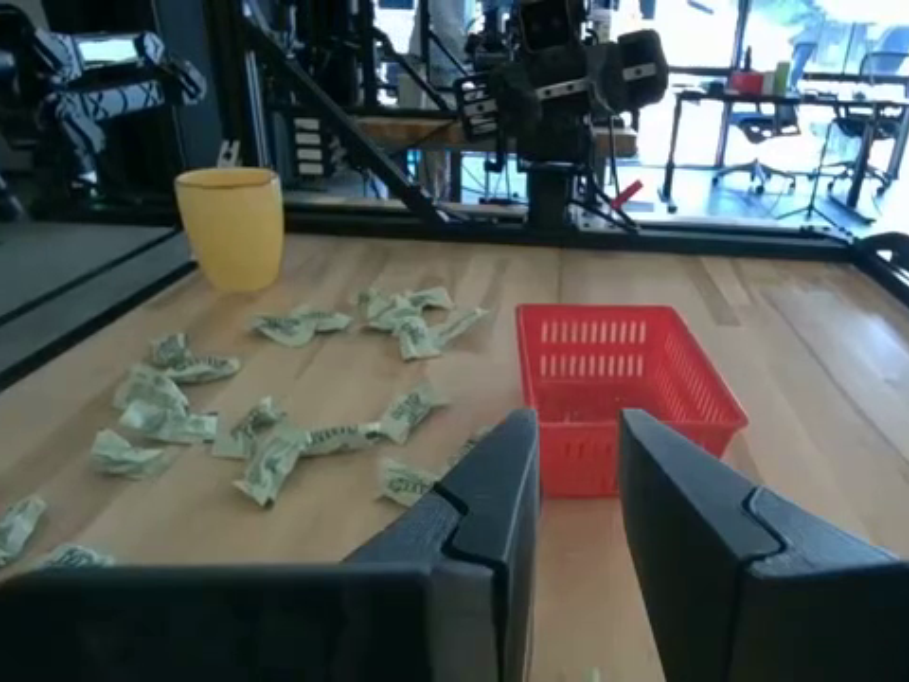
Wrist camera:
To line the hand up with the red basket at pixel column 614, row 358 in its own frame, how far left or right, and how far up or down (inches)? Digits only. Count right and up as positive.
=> [+1.8, -4.4]
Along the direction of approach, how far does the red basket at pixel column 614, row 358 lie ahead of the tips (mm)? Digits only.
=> 312
